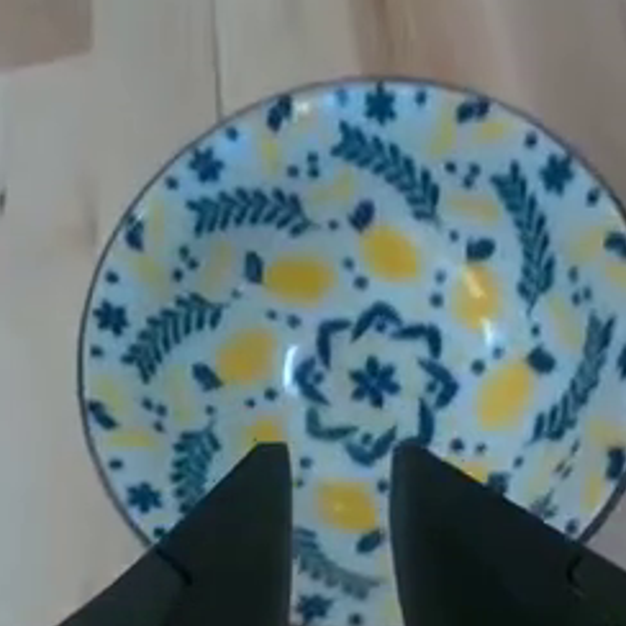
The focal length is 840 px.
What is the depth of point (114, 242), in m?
0.193
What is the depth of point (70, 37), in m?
0.287
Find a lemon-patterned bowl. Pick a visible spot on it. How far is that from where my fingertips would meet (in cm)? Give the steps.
Where the fingertips would meet: at (341, 480), depth ~ 10.9 cm
Lemon-patterned bowl: at (373, 288), depth ~ 22.0 cm
Forward = object depth - fingertip depth = 22.0 - 10.9 = 11.1 cm
Right of the fingertips ~ 1.9 cm
Down from the fingertips ~ -3.1 cm
Total distance = sqrt(forward**2 + right**2 + down**2) = sqrt(11.1**2 + 1.9**2 + (-3.1)**2) = 11.7 cm
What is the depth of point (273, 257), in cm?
22.1
